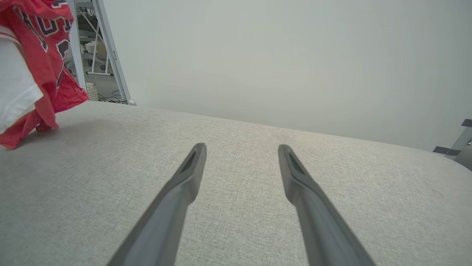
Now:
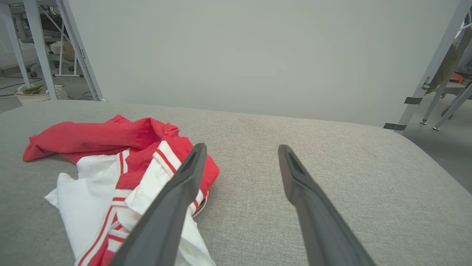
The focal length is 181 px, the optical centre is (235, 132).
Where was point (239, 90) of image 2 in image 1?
[269, 99]
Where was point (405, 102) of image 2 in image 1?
[463, 124]
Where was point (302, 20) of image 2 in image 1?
[348, 27]
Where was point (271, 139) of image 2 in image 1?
[312, 163]
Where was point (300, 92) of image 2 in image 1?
[338, 105]
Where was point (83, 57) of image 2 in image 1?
[114, 58]
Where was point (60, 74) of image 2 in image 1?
[93, 72]
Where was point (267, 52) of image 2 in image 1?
[305, 60]
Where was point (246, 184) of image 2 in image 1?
[289, 223]
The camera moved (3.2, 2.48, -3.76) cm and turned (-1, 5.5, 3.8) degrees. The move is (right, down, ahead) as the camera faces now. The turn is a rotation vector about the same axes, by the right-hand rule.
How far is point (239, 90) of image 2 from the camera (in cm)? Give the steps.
Match in image 1: (269, 99)
Lens distortion: small
Corrected for the turn = (269, 99) rotated by (1, -5.5, -3.8) degrees = (249, 95)
Parallax in x = 249 - 239 = 10 px
Pixels from centre = 249 - 235 = 14 px
Depth = (focal length * move right - pixels from centre * move ahead) / parallax = (181 * 3.2 - 14 * (-3.76)) / 10 = (579.2 - (-52.64)) / 10 = 631.84 / 10 = 63.2 cm
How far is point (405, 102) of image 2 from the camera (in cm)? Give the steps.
Match in image 1: (463, 124)
Lens distortion: too large to triangulate
Depth by eye: about 53.0 cm
